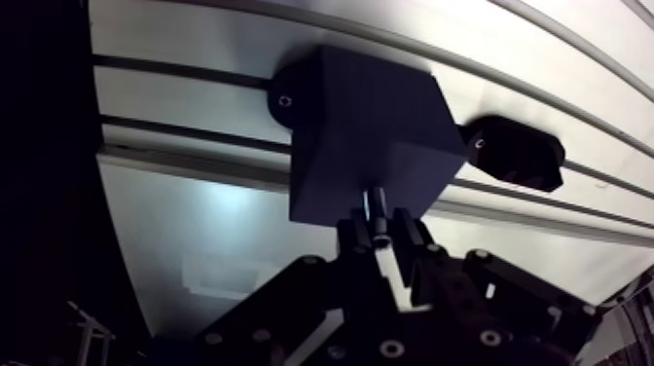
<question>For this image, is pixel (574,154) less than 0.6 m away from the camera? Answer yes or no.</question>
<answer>yes</answer>
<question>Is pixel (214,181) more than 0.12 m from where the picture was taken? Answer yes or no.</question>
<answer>yes</answer>
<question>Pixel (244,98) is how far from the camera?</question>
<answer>0.231 m</answer>
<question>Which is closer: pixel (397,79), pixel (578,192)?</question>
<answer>pixel (397,79)</answer>
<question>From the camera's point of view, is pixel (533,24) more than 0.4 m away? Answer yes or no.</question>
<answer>no</answer>
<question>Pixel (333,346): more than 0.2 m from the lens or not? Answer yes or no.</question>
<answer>no</answer>
